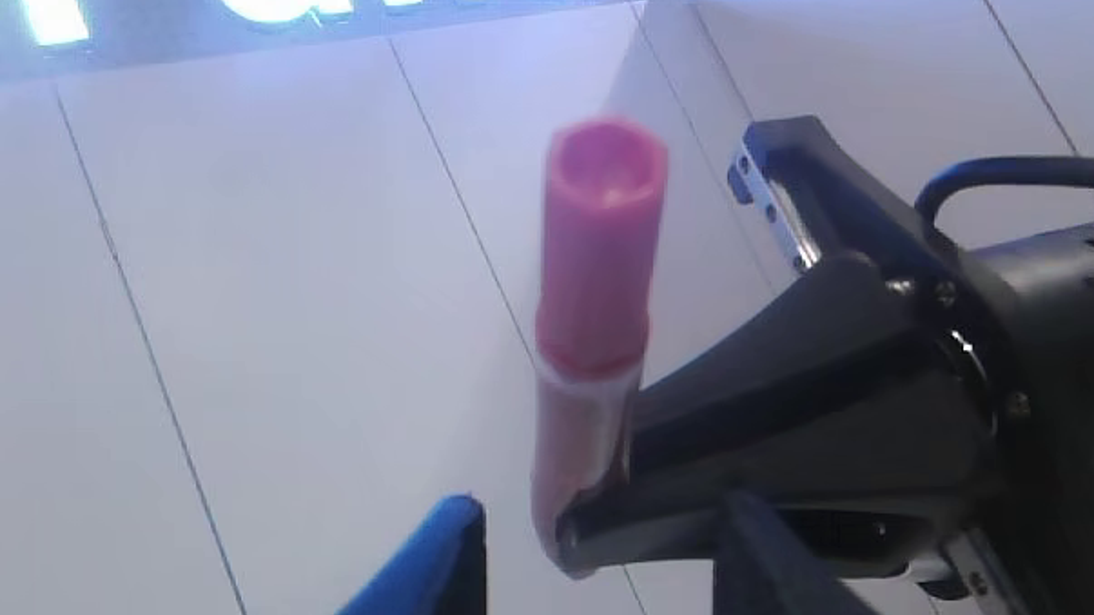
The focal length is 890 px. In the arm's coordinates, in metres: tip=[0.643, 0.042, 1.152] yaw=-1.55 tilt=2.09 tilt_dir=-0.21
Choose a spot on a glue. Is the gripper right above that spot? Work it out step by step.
Glue: at (595, 254)
Spot straight below the gripper: (598, 559)
Error right in the picture ≈ 0.011 m
Error up in the picture ≈ -0.043 m (as if seen from straight overhead; perspective puts the point's pixel above the landing spot)
Picture right, in the arm's axes = (cos(yaw), sin(yaw)) = (cos(-1.55), sin(-1.55)) = (0.021, -1.000)
Picture up, in the arm's axes = (-sin(yaw), cos(yaw)) = (1.000, 0.021)
Move = error right × picture right + error up × picture up = 0.011 × (0.021, -1.000) + (-0.043) × (1.000, 0.021) = (-0.043, -0.012) m
Target = tip + move = (0.643, 0.042) + (-0.043, -0.012) = (0.600, 0.030) m
Distance to move = √((-0.043)² + (-0.012)²) = 0.045 m
Lined up (within 0.02 m)? 0.045 ≥ 0.02, so no
